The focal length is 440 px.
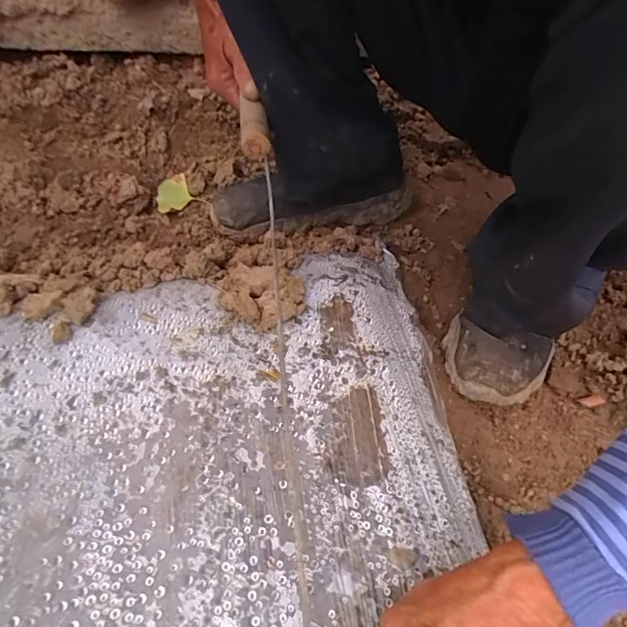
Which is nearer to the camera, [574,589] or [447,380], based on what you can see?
[574,589]

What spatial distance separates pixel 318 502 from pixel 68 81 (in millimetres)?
681

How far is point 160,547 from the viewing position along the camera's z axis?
299 millimetres

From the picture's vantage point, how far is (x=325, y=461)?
1.124ft

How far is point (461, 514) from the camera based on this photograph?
1.140 ft

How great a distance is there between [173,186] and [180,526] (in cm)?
50.2

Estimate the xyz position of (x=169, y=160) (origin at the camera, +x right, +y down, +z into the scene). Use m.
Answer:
(-0.221, -0.235, 0.665)

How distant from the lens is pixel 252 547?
0.305 meters

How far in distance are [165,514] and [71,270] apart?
0.982ft

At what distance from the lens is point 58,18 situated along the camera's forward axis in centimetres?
62.6

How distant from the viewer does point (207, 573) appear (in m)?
0.292

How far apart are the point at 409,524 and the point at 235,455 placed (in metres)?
0.141

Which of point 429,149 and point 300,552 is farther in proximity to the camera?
point 429,149

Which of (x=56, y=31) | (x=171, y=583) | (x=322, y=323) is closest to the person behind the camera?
(x=171, y=583)

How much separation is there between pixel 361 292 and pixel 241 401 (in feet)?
0.555

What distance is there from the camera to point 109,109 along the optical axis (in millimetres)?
658

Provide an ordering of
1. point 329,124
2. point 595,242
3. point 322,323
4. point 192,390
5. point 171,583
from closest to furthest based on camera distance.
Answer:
point 595,242
point 171,583
point 192,390
point 322,323
point 329,124

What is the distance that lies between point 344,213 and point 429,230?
12.6 cm

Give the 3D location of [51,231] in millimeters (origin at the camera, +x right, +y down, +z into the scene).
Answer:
(-357, -112, 593)

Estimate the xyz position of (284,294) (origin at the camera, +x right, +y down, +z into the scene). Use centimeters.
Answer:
(-2.8, -1.8, 42.2)

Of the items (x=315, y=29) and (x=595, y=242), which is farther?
(x=315, y=29)

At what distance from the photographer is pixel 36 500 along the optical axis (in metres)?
0.307

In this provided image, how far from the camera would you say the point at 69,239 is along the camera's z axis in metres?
0.586
